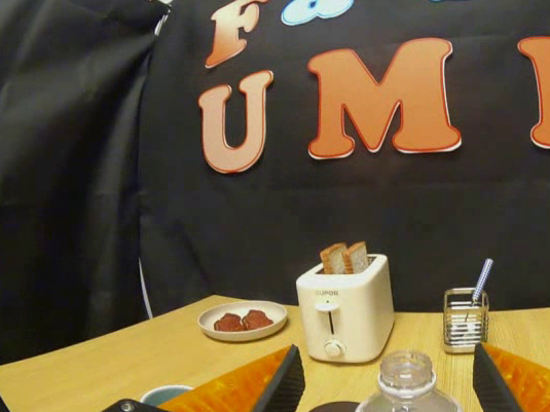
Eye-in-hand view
viewer distance to the point at (388, 363) (cm): 15.0
front-most of the point at (542, 209), the point at (401, 248): point at (542, 209)
nearest to cam (the point at (371, 38)|the point at (170, 136)): point at (371, 38)
